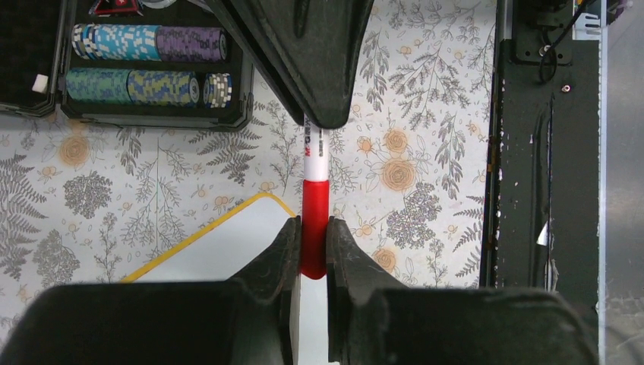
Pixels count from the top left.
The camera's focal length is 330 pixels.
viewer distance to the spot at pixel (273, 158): 0.408 m
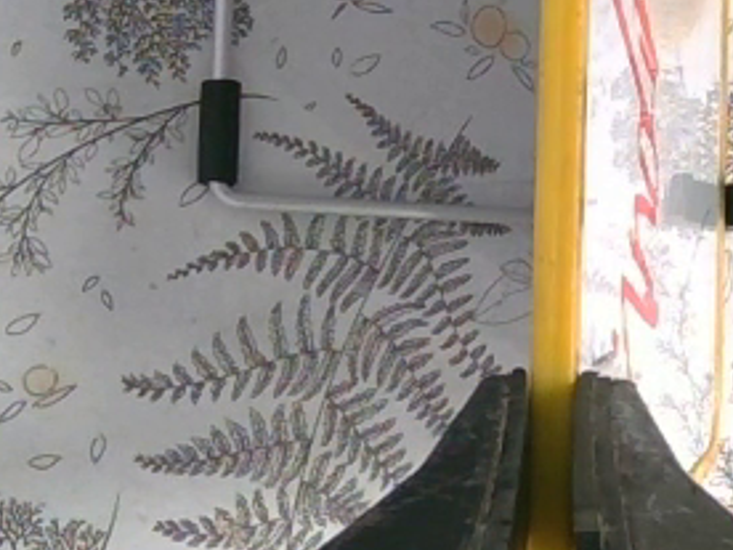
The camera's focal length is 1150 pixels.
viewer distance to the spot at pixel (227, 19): 0.307 m
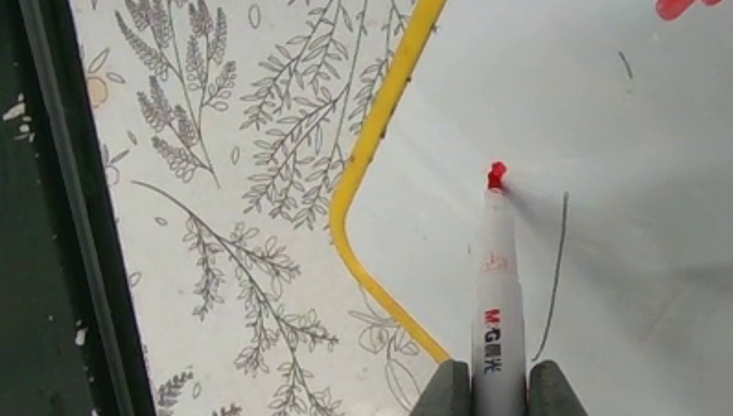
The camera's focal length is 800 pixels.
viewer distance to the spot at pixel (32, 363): 0.289 m
